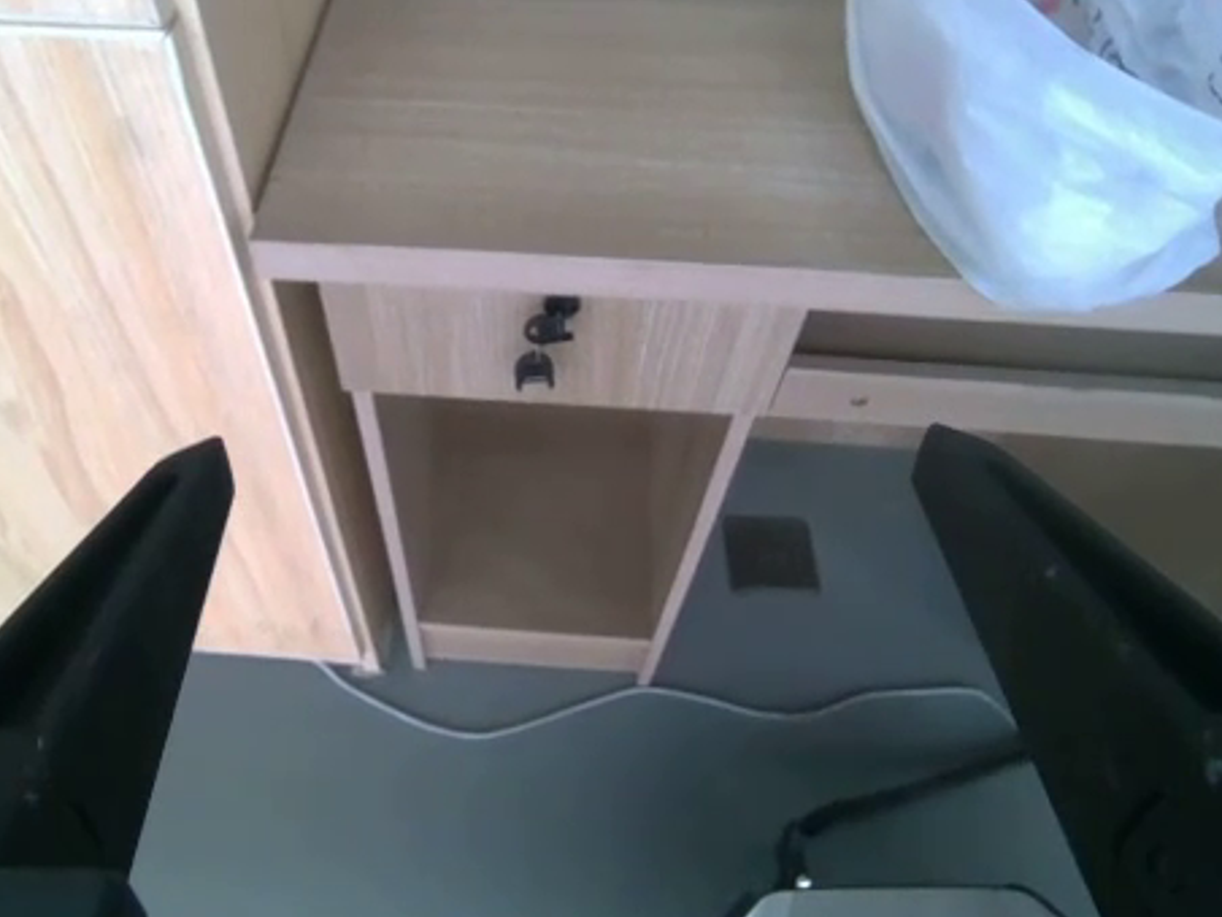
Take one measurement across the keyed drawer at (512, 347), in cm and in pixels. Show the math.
Physical size: about 28.5 cm
Opposite edges: (333, 338), (784, 362)
Size in the image = sqrt((784 - 333)^2 + (362 - 338)^2) = 452 px
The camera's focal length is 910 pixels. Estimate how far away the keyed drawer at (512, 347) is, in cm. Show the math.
Distance = focal length * physical size / size in the image = 910 * 28.5 / 452 = 57.4 cm
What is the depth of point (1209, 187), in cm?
39.6
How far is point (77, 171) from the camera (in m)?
0.485
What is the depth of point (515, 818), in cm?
103.5
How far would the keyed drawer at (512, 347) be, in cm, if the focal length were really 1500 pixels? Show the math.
Distance = focal length * physical size / size in the image = 1500 * 28.5 / 452 = 94.6 cm
